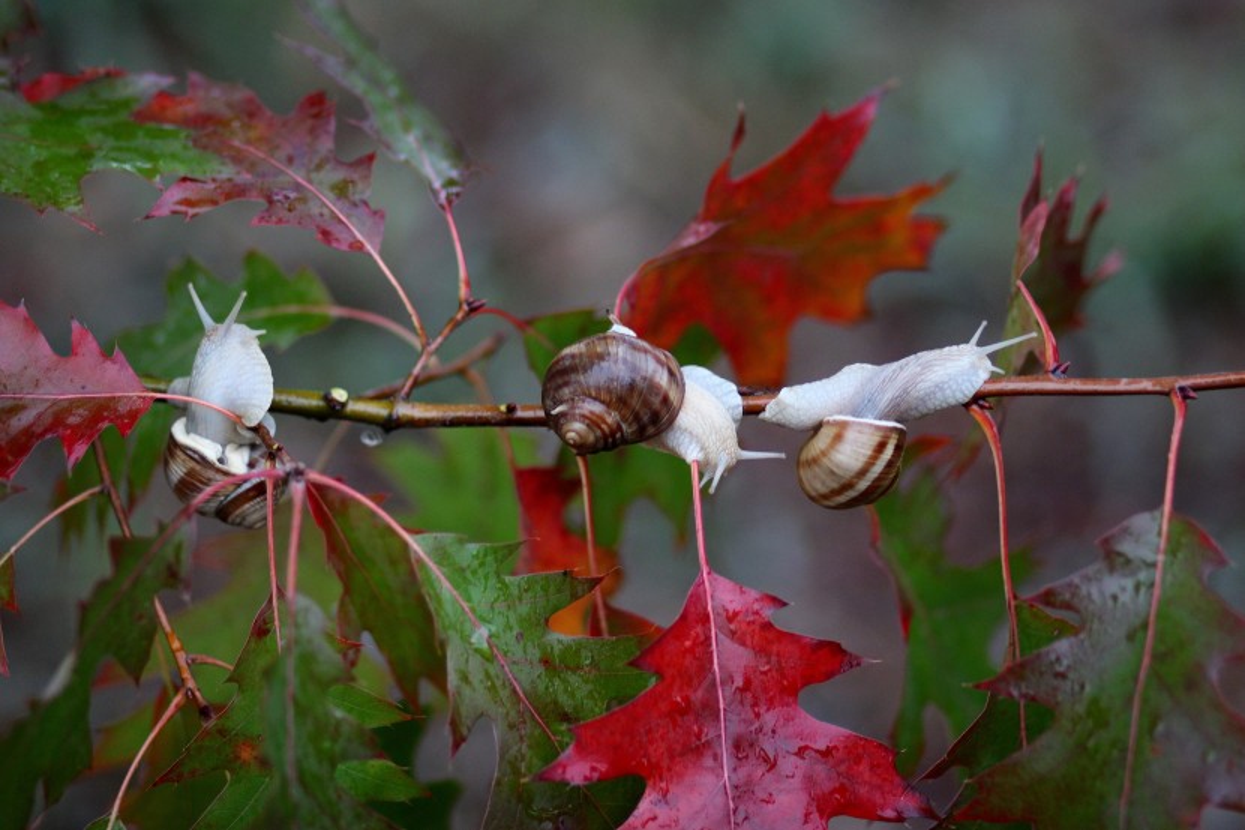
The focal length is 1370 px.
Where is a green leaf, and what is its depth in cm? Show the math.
Location: (938, 613)
Edges: (914, 769), (926, 466)
Span in pixels = √((926 - 914)² + (769 - 466)²) = 303 px
Physical span ≈ 9.2 cm
Depth = focal length × physical span / span in pixels = 1370 × 9.2 / 303 = 41.6 cm
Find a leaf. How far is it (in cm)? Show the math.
Location: (779, 249)
Edges: (644, 336), (941, 186)
Span in pixels = √((941 - 644)² + (336 - 186)²) = 333 px
Physical span ≈ 10.1 cm
Depth = focal length × physical span / span in pixels = 1370 × 10.1 / 333 = 41.6 cm
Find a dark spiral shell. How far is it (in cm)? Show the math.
Location: (611, 392)
Edges: (543, 405), (681, 377)
Span in pixels = √((681 - 543)² + (405 - 377)²) = 141 px
Physical span ≈ 3.3 cm
Depth = focal length × physical span / span in pixels = 1370 × 3.3 / 141 = 32.1 cm
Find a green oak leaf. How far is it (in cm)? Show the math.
Location: (527, 679)
Edges: (458, 538), (590, 826)
Span in pixels = √((590 - 458)² + (826 - 538)²) = 317 px
Physical span ≈ 7.0 cm
Depth = focal length × physical span / span in pixels = 1370 × 7.0 / 317 = 30.3 cm
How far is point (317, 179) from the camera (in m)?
0.35
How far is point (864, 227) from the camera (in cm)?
41.5
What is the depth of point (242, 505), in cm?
32.7
